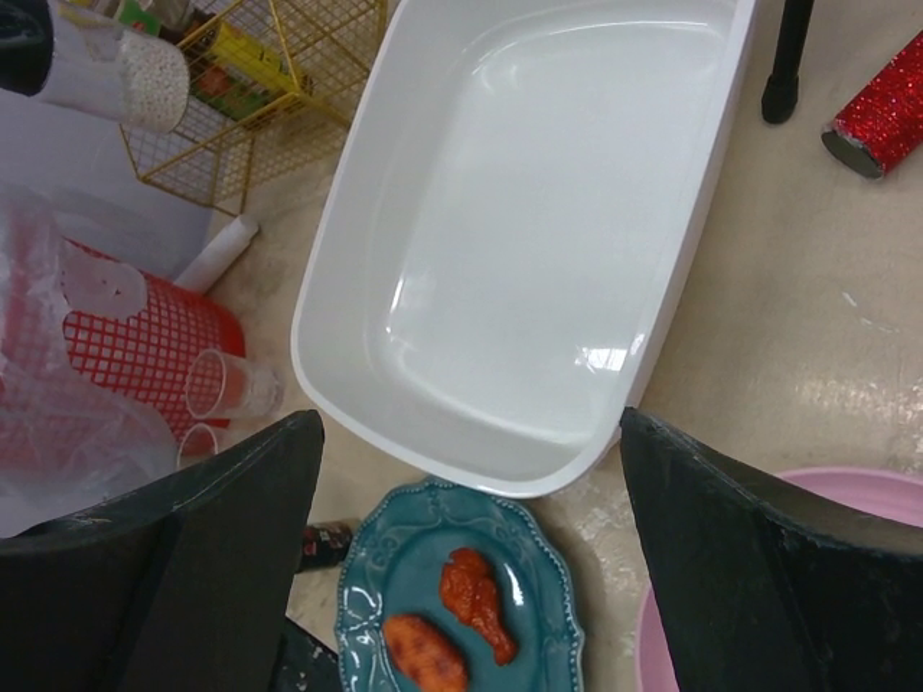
The left-right offset of the teal plate near column 424, row 519 with respect to the end effector is 3.4 cm left.
The teal plate near column 424, row 519 lies ahead of the gripper tips, along the gripper axis, by 8.9 cm.
